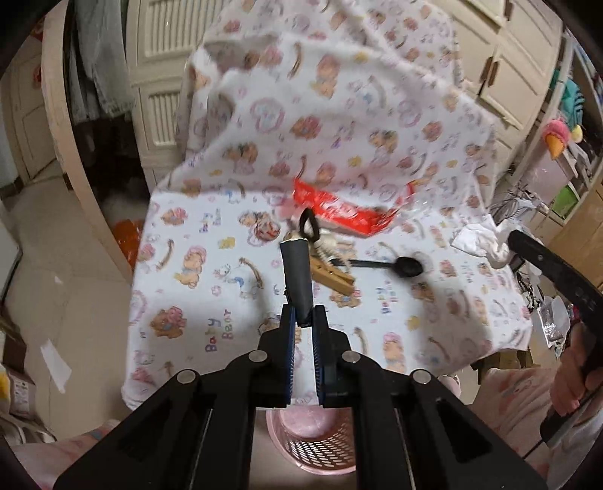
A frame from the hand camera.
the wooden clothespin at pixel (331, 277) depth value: 21.7 cm.
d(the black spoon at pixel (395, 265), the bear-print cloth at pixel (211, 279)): 20.0 cm.
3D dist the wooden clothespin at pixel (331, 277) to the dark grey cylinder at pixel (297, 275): 9.7 cm.
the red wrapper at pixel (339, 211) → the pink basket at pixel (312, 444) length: 51.0 cm.
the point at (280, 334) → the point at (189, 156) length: 29.8 cm.
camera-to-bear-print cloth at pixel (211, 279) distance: 20.6 cm.
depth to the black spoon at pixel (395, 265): 25.2 cm.
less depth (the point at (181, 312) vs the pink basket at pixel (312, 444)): The point at (181, 312).
